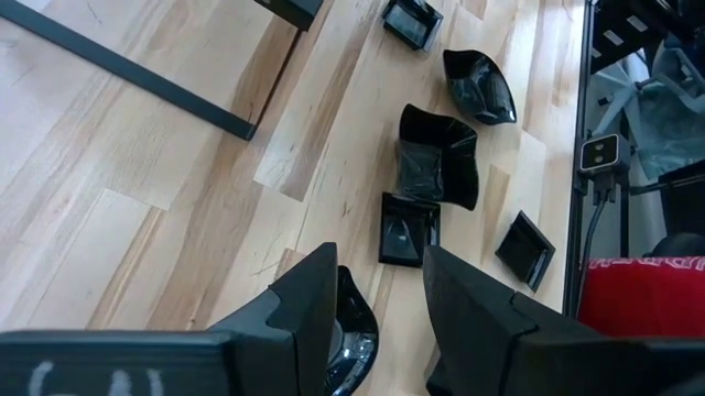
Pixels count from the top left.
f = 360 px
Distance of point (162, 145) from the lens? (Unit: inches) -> Roughly 10.3 in.
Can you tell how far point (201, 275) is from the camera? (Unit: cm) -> That's 25.1 cm.
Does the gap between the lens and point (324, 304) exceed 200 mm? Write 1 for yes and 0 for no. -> 0
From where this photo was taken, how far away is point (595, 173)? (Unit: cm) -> Depth: 43.5 cm.
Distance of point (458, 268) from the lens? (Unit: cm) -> The depth is 8.7 cm.
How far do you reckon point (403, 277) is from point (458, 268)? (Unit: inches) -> Approximately 9.4 in.
